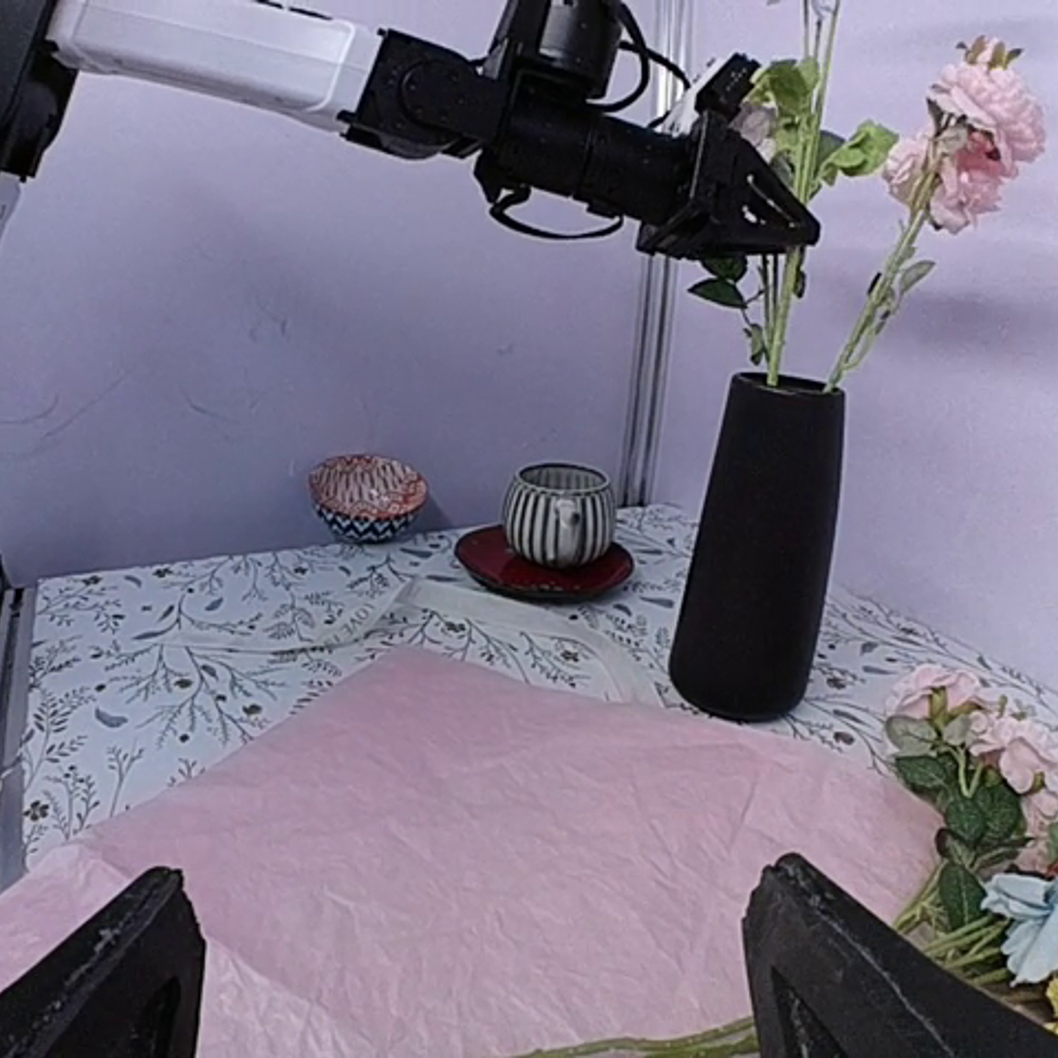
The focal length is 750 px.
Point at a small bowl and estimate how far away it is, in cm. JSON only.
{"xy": [369, 497], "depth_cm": 71.7}
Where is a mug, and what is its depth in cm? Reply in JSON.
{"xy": [560, 505], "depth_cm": 61.6}
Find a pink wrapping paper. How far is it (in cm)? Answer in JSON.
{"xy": [468, 860], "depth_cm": 33.2}
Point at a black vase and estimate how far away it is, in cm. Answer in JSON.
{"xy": [757, 585], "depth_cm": 42.2}
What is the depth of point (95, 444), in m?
0.639
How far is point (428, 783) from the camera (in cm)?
38.5
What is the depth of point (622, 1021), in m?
0.244
